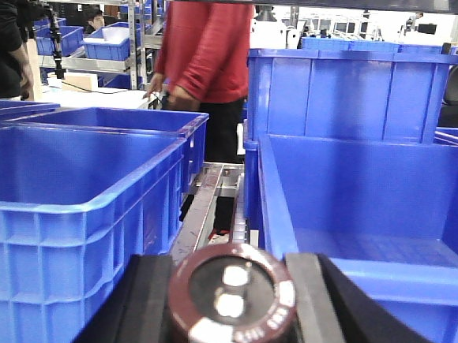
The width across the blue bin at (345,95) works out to 14.3 cm.
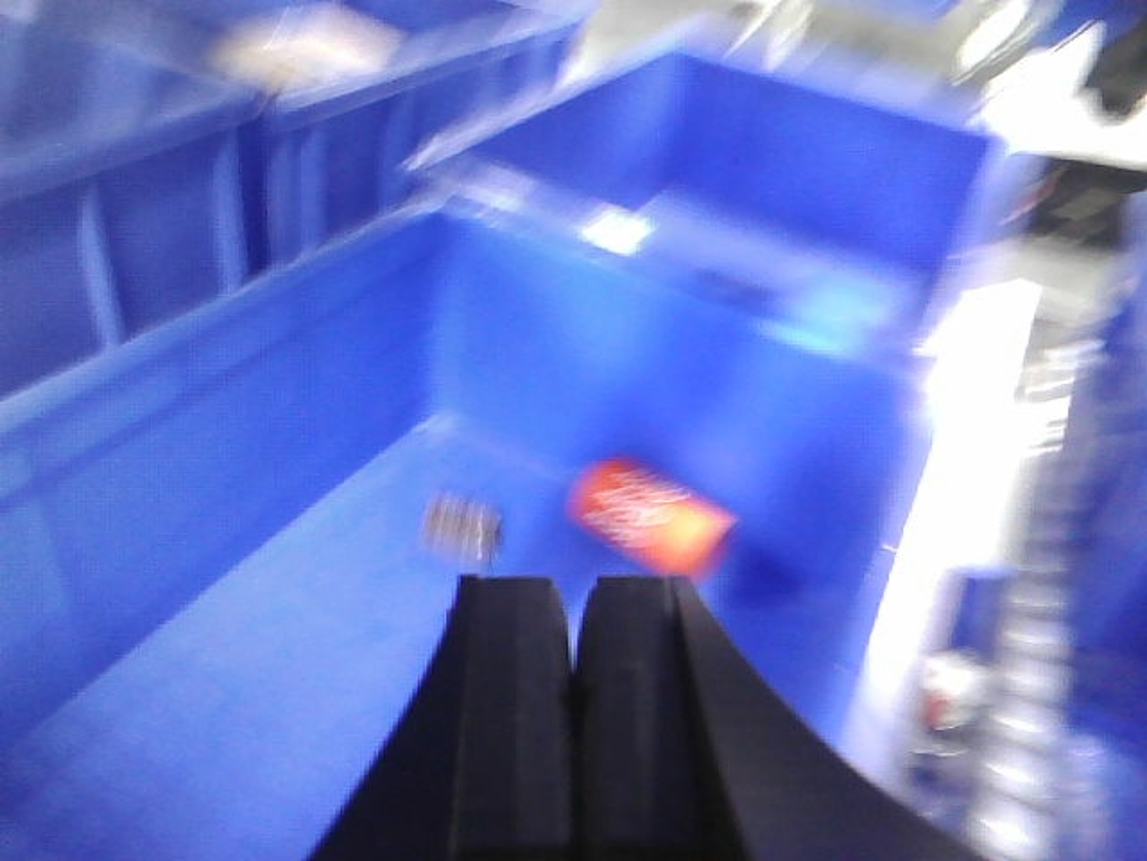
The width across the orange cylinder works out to 5.4 cm.
